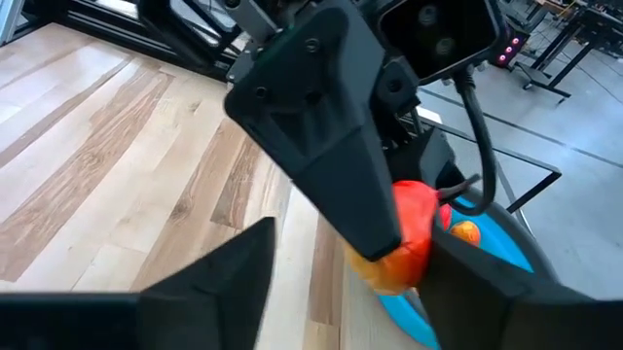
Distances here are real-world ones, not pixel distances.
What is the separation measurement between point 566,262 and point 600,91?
15.013ft

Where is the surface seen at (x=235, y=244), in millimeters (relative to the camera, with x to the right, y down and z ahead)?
(-20, 17, 82)

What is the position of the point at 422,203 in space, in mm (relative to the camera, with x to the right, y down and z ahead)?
(35, 8, 100)

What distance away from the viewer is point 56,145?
0.38 metres

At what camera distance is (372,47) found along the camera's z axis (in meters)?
0.11

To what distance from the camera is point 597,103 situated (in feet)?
14.57

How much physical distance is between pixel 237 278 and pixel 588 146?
4397mm

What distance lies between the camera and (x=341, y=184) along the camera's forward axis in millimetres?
92

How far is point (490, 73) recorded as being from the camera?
12.691 feet

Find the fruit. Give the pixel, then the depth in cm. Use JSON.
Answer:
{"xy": [404, 238], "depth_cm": 8.9}

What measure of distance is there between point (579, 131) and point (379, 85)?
4515 millimetres

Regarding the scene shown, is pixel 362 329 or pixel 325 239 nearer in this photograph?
pixel 362 329

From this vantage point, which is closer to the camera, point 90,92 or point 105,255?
point 105,255

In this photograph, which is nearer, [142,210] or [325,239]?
[142,210]

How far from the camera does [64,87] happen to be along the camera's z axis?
0.44 m

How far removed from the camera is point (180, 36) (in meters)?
0.12

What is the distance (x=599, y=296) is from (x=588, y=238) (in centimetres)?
53.3

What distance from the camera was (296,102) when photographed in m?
0.12
